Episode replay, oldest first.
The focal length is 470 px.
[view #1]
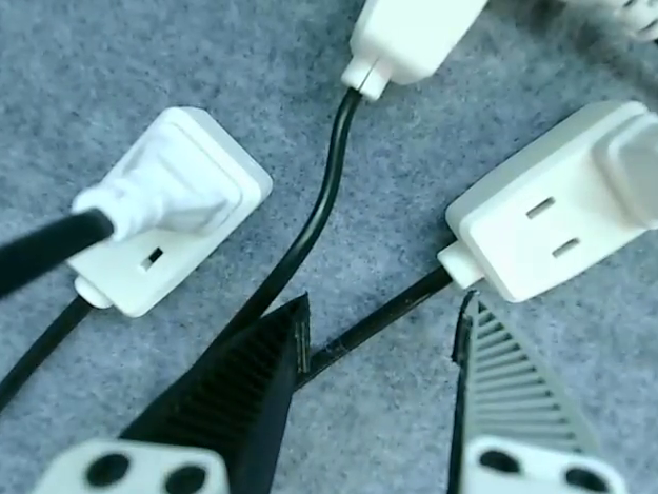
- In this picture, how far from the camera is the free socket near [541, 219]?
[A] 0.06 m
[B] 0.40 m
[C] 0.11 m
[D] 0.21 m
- [C] 0.11 m
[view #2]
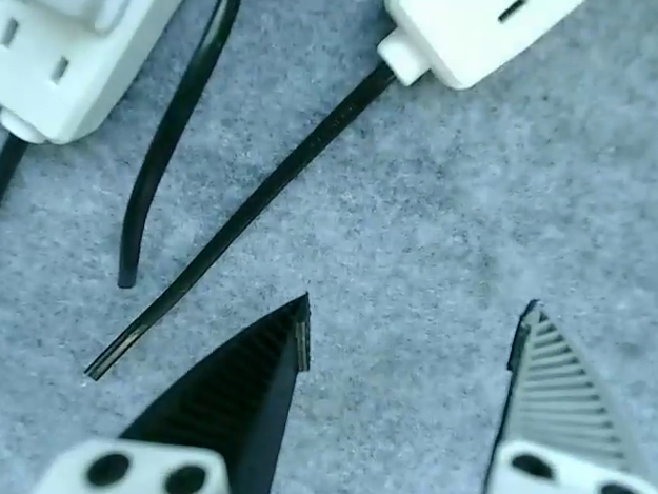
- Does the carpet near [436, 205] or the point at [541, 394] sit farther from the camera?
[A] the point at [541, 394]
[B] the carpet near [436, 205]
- [B] the carpet near [436, 205]
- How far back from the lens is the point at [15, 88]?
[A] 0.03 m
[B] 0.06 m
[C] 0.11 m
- [C] 0.11 m
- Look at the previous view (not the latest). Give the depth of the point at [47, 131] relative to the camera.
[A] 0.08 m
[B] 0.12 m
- [B] 0.12 m
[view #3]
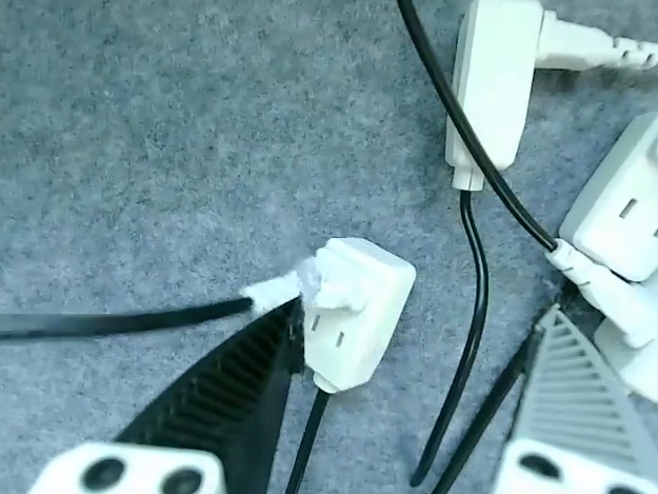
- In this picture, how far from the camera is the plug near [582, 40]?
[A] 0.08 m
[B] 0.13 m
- [B] 0.13 m
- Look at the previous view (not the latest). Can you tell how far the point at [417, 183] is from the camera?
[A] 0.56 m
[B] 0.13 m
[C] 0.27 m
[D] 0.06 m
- [B] 0.13 m
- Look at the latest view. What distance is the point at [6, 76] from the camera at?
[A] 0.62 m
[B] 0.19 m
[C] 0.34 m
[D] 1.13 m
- [B] 0.19 m
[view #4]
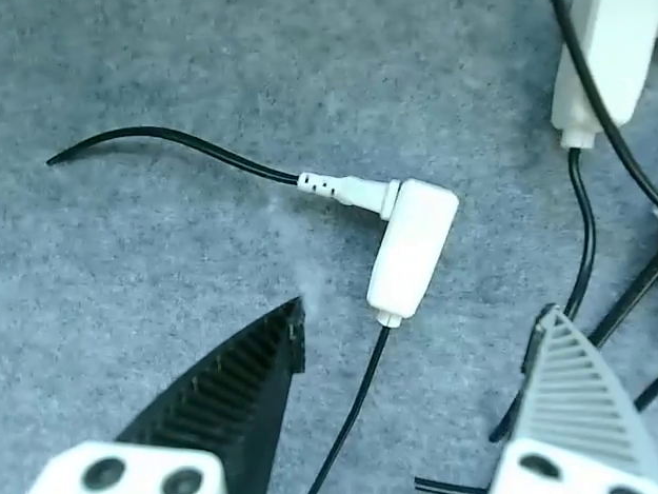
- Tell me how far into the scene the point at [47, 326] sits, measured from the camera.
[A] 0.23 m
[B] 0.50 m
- [A] 0.23 m
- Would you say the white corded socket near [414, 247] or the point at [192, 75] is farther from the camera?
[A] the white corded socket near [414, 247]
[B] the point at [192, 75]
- [B] the point at [192, 75]
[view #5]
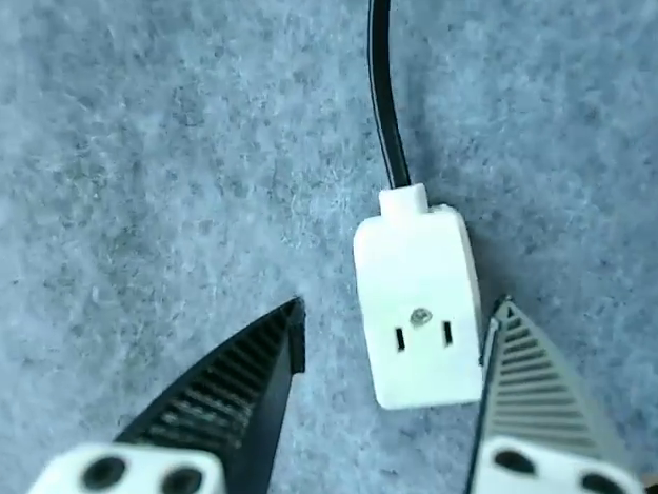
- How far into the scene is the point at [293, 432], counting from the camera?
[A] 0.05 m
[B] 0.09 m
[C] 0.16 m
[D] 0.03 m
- [C] 0.16 m
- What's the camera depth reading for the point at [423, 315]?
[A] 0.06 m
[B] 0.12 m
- [B] 0.12 m
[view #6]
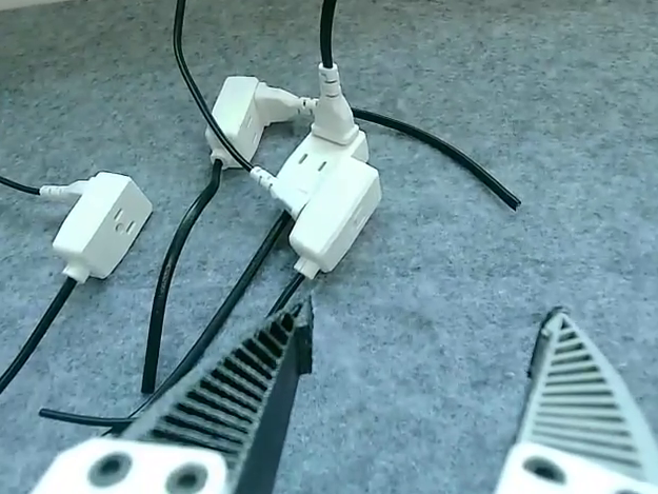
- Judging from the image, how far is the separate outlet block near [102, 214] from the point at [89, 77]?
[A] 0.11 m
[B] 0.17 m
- [B] 0.17 m
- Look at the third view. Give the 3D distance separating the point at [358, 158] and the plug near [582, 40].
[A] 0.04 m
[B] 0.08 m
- [B] 0.08 m
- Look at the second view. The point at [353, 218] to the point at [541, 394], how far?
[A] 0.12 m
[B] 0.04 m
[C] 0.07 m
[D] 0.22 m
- [C] 0.07 m
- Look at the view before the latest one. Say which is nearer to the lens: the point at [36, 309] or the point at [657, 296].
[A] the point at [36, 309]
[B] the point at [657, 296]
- [B] the point at [657, 296]
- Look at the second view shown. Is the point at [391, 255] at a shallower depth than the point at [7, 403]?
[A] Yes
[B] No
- [A] Yes
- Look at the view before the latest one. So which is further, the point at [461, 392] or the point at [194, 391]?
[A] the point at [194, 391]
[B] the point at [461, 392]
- [B] the point at [461, 392]
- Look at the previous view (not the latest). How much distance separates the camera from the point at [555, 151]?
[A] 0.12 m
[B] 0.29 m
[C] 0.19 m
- [A] 0.12 m
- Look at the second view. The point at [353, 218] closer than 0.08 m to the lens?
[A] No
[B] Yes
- [A] No
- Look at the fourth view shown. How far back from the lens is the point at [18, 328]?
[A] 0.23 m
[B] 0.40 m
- [A] 0.23 m
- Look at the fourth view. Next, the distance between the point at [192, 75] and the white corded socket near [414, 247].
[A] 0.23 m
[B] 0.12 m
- [B] 0.12 m
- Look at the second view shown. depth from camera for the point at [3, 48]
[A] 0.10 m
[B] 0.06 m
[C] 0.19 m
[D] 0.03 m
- [A] 0.10 m
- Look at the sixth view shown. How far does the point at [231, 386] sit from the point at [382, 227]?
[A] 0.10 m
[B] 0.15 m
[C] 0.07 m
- [B] 0.15 m
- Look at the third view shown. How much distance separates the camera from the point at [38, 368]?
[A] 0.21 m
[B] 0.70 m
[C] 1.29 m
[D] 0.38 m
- [A] 0.21 m
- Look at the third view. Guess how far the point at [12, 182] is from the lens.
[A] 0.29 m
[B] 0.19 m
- [B] 0.19 m
